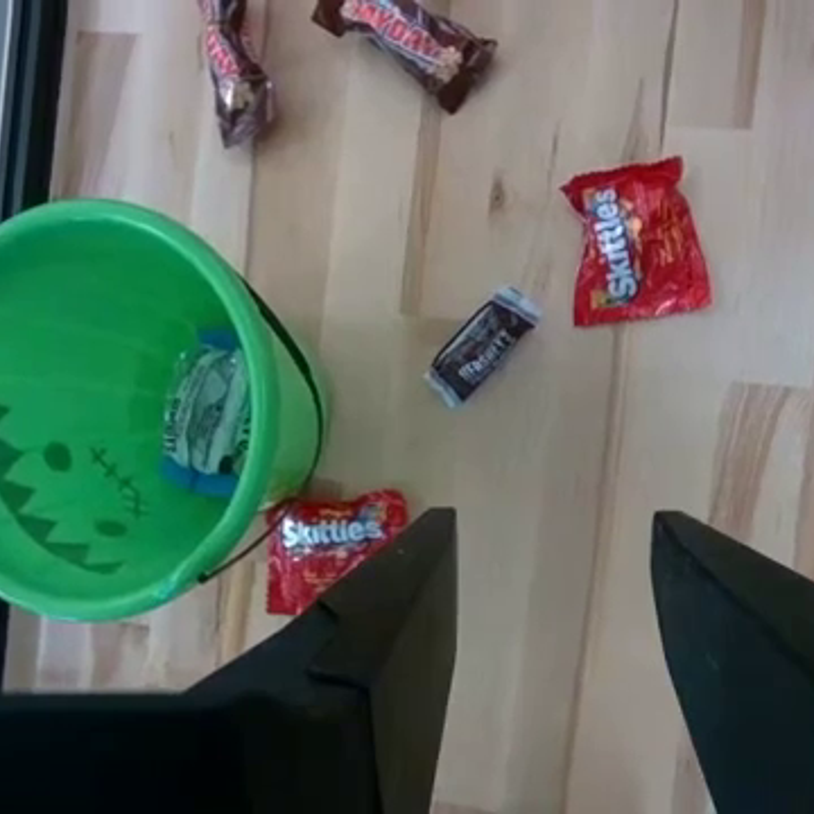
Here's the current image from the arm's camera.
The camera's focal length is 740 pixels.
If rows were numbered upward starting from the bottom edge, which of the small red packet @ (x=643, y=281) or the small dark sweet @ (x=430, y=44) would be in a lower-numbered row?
The small red packet
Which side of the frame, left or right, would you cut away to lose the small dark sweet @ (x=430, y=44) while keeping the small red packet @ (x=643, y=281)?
Left
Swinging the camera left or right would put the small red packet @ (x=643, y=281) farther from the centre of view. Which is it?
Left
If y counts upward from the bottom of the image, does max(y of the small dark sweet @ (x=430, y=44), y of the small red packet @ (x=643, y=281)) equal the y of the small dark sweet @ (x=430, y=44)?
Yes
